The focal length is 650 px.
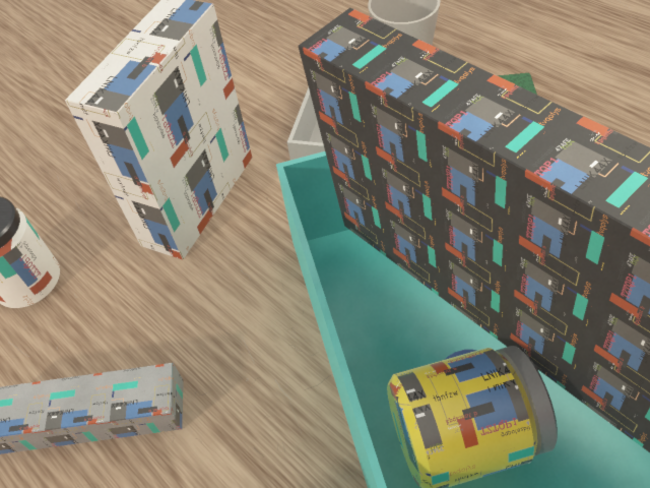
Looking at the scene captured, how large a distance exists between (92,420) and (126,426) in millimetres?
29

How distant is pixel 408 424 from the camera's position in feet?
1.45

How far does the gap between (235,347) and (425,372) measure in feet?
0.75

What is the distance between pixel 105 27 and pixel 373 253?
601 mm

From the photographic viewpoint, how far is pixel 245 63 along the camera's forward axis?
2.955 feet

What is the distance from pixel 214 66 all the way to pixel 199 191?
0.429 ft

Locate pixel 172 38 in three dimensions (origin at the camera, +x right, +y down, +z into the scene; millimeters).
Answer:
(-140, -188, 593)

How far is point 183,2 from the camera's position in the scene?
62.7 cm

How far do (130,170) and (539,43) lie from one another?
1.866 feet

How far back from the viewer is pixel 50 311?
0.68 m

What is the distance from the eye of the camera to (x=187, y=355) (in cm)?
62.9

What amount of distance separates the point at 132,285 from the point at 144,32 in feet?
0.84

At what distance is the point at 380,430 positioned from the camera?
1.851 feet

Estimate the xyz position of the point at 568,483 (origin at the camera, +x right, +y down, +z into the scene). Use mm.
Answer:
(194, 190, 524)

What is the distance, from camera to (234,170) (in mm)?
752

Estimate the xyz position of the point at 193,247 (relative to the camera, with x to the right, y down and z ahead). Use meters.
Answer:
(-0.144, 0.004, 0.710)

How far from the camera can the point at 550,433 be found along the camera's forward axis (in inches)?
17.66

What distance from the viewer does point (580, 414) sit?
1.829ft
